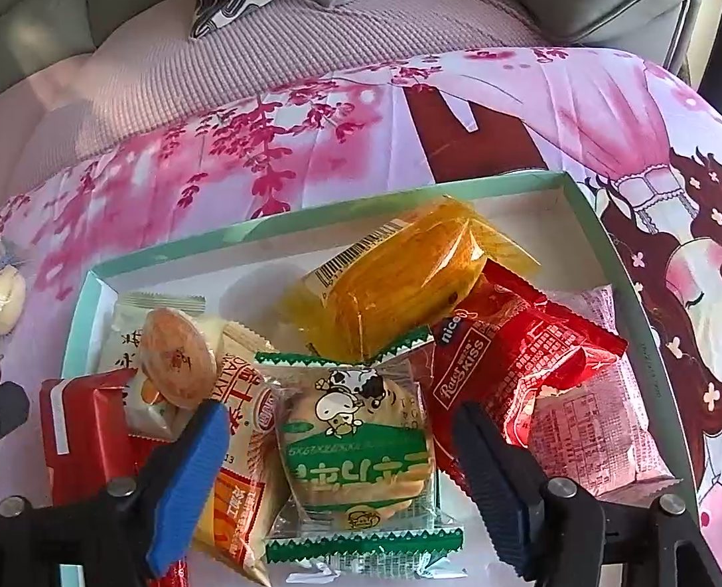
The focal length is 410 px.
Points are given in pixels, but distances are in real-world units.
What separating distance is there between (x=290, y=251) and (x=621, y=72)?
352 mm

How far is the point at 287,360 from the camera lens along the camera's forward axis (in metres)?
0.14

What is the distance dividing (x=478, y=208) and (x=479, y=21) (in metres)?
0.30

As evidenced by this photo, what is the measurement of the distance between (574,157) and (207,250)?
0.24m

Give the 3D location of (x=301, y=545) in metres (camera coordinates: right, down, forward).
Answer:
(-0.020, 0.089, 0.124)

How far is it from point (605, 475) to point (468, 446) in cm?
7.6

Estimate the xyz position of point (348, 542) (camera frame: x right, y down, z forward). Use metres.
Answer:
(-0.003, 0.086, 0.123)

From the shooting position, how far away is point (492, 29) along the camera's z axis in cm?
35.8

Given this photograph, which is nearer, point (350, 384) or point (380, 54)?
point (350, 384)

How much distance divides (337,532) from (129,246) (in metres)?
0.24

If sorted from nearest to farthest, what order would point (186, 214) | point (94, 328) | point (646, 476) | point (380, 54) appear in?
point (646, 476)
point (94, 328)
point (186, 214)
point (380, 54)

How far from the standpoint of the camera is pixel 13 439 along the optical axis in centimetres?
19.1

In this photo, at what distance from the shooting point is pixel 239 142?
0.943 feet

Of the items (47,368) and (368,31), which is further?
(368,31)

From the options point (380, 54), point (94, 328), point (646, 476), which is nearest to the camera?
point (646, 476)

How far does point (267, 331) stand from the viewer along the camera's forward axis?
20.5 cm

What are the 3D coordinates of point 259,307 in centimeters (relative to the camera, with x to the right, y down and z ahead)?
(-5.4, 0.7, 21.3)

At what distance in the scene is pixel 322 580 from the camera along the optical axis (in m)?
0.13

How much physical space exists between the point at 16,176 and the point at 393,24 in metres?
0.51

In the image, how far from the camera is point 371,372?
13.3cm

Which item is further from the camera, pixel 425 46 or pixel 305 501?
pixel 425 46

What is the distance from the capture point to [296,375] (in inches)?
5.37

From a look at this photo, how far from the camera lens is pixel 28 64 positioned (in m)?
0.60
